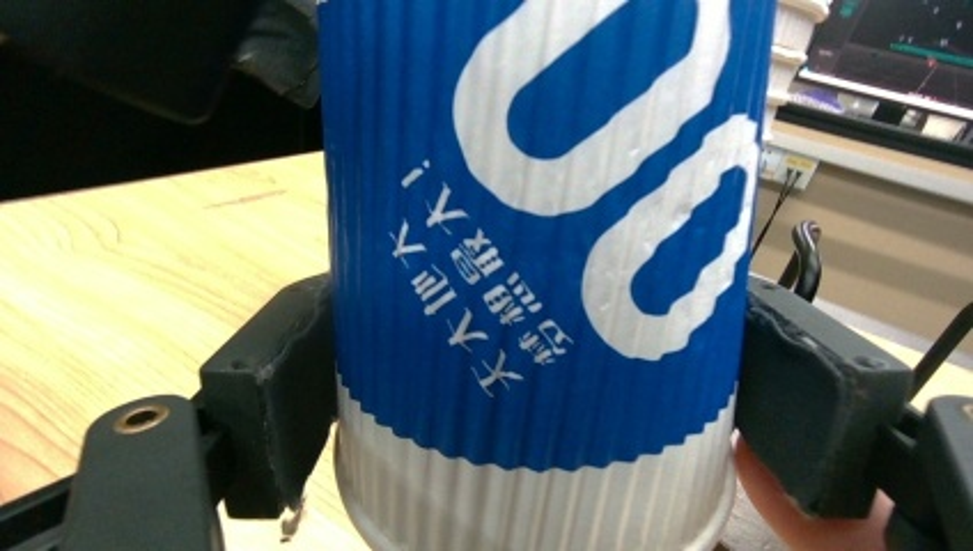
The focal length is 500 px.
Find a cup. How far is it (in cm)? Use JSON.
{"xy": [542, 122], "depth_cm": 5.2}
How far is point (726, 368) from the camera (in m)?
0.069
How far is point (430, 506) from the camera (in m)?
0.065
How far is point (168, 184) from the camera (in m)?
0.420
